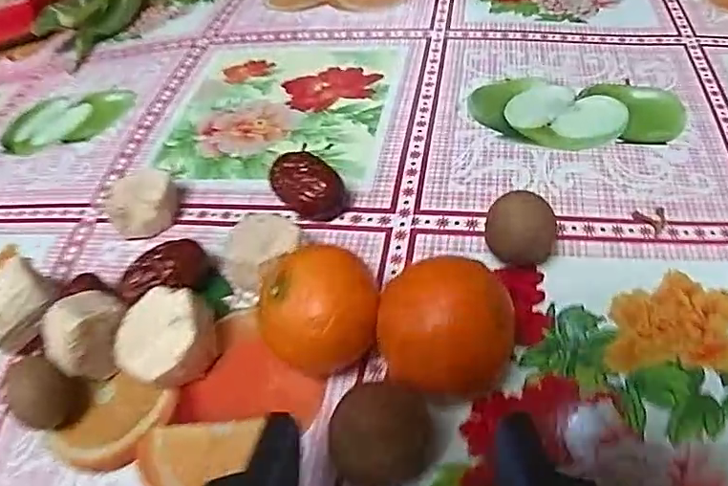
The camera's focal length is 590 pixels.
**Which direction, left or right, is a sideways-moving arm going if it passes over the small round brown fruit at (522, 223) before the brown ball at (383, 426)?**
Left.

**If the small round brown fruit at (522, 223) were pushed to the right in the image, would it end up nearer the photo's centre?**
No.

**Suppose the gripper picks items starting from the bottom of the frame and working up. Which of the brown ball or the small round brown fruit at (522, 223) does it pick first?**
The brown ball.

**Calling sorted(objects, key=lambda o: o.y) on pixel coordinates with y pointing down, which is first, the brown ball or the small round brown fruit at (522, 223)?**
The small round brown fruit.

